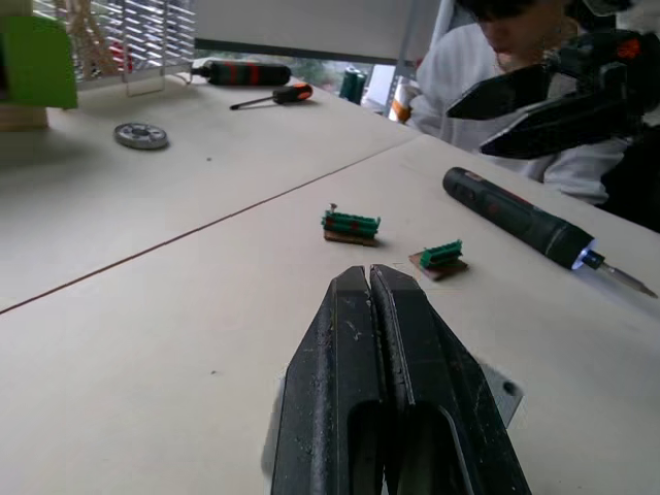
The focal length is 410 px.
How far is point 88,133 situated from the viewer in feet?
1.266

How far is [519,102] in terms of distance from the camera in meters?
0.284

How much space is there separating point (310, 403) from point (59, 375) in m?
0.180

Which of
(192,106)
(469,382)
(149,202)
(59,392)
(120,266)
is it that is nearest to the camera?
(469,382)

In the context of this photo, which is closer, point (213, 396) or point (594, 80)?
point (213, 396)

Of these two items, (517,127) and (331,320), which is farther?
(517,127)

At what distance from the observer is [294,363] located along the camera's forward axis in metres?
0.068

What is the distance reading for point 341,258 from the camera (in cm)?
31.8

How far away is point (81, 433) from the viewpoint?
16.8cm

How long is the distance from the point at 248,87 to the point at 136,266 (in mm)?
461

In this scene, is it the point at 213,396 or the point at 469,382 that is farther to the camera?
the point at 213,396

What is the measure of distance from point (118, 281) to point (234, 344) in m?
0.084

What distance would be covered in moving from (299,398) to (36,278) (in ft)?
0.765

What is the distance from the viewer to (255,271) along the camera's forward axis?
0.920 ft

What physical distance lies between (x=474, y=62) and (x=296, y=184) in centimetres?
68.6

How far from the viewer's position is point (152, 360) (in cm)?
20.5

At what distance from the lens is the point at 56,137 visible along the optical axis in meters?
0.364

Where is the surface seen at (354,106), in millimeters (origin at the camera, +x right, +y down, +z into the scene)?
(40, -243, 706)

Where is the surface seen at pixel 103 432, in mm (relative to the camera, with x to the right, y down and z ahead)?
(-97, 79, 171)

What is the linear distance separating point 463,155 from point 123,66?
483 mm

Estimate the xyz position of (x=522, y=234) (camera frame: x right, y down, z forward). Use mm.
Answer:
(194, -12, 411)

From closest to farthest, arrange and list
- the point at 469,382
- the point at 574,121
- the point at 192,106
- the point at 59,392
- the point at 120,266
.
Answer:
the point at 469,382 → the point at 59,392 → the point at 574,121 → the point at 120,266 → the point at 192,106

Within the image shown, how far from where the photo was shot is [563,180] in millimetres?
832
